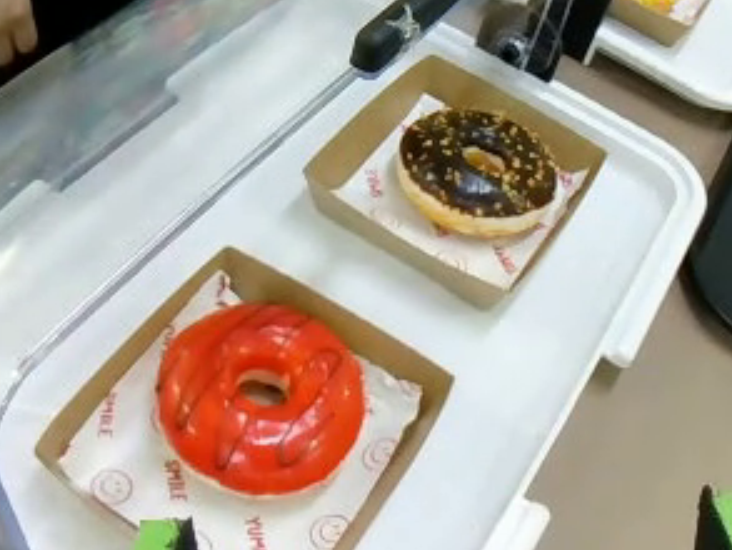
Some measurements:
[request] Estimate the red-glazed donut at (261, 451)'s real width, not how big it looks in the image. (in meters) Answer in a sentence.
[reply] The physical width of the red-glazed donut at (261, 451) comes out to 0.090 meters.
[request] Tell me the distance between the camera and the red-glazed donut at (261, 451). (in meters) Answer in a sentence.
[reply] The red-glazed donut at (261, 451) lies at roughly 0.373 meters from the camera.
